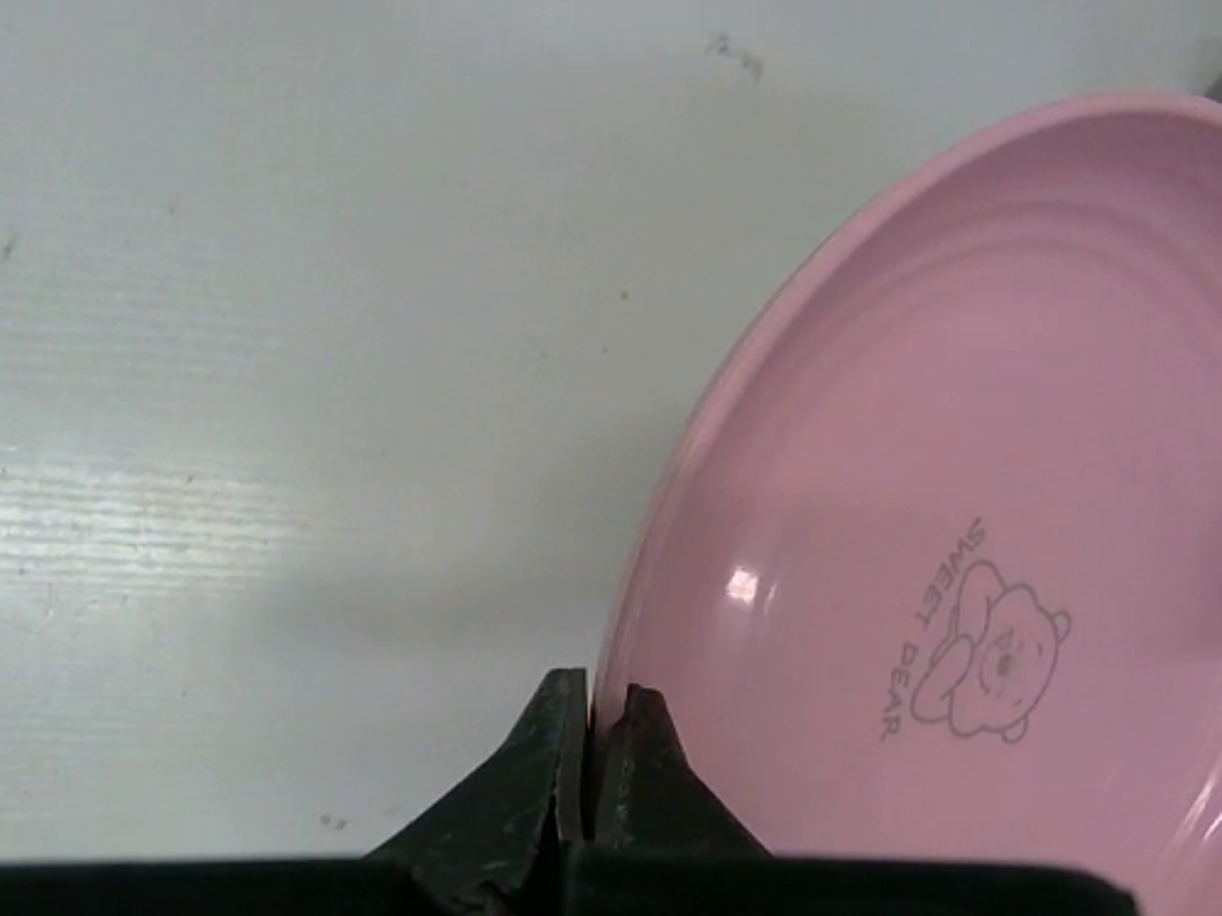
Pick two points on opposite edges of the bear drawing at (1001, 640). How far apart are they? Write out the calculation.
Physical size: about 3.2 cm
Edges: (961, 735), (1025, 587)
Size in pixels = sqrt((1025 - 961)^2 + (735 - 587)^2) = 161 px
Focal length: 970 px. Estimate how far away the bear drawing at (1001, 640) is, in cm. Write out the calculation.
Depth = focal length * physical size / size in pixels = 970 * 3.2 / 161 = 19.3 cm
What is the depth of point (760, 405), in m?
0.148
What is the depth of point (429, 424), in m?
0.346
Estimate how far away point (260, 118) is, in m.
0.325
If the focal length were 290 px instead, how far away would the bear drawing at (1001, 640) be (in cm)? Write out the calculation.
Depth = focal length * physical size / size in pixels = 290 * 3.2 / 161 = 5.8 cm
